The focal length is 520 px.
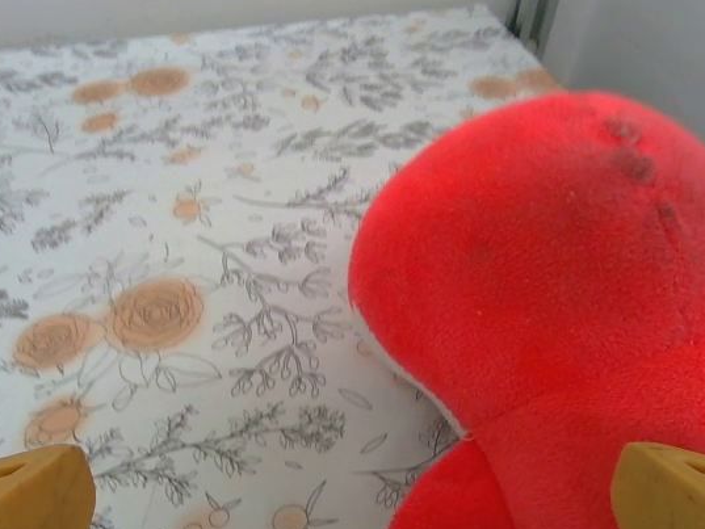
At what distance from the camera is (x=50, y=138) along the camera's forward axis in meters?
0.30

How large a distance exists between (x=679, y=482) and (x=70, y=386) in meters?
0.20

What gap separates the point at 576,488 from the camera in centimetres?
11.4

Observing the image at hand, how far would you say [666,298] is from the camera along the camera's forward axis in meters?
0.12

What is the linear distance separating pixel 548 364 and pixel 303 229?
152 millimetres

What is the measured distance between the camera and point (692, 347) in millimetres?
115

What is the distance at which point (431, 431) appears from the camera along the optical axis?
0.18 meters

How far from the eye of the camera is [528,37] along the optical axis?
44.5 cm

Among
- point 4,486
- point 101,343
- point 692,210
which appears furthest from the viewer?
point 101,343

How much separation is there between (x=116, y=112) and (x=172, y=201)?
0.334ft

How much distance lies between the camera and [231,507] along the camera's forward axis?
163mm

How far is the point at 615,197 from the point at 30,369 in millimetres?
210

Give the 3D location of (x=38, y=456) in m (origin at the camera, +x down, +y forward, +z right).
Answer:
(0.032, 0.084, -0.052)

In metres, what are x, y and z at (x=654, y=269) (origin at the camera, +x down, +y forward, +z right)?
(0.001, 0.121, 0.071)

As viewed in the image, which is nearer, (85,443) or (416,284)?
(416,284)

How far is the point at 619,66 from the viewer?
41.3 cm

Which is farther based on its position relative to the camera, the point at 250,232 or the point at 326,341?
the point at 250,232
